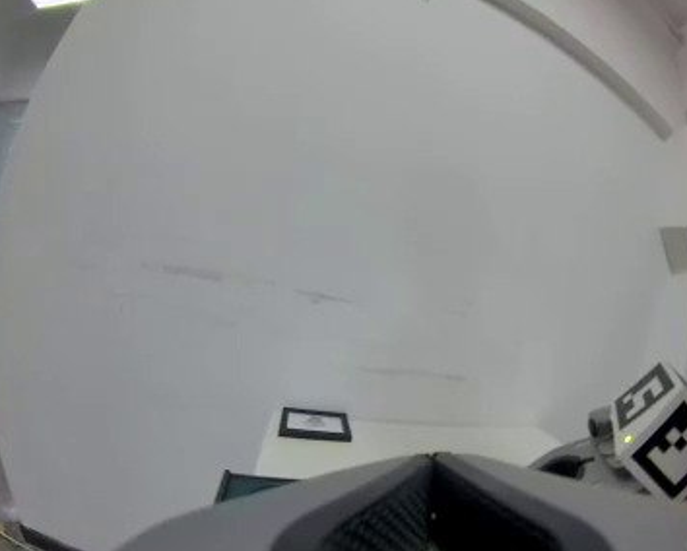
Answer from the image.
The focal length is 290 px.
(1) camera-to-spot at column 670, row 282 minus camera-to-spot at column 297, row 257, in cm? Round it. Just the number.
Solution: 11
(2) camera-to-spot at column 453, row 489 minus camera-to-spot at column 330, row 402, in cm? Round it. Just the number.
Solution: -59
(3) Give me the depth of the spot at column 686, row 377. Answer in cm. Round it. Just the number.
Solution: 62
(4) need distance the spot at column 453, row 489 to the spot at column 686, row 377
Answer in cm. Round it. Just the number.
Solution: 148
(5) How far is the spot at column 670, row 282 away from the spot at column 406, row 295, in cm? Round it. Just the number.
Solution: 126
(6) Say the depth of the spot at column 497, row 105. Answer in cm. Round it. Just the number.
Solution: 73
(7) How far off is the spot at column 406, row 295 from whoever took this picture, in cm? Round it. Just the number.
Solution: 69
